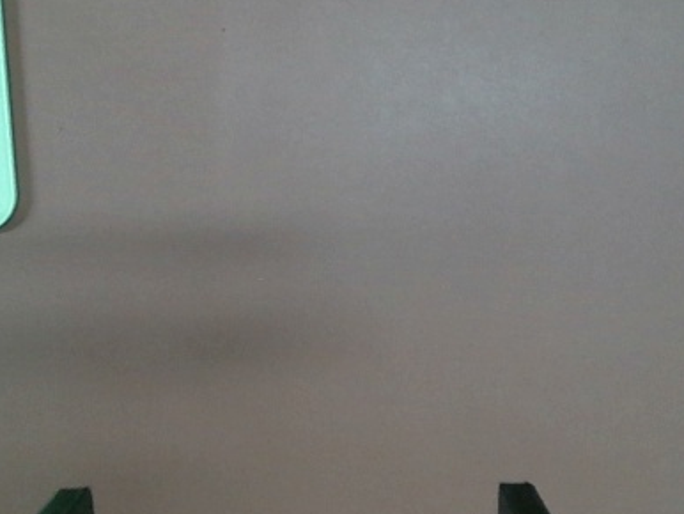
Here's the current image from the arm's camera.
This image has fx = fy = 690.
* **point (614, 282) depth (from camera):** 0.613 m.
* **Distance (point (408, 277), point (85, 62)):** 0.333 m.
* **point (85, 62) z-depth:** 0.577 m.
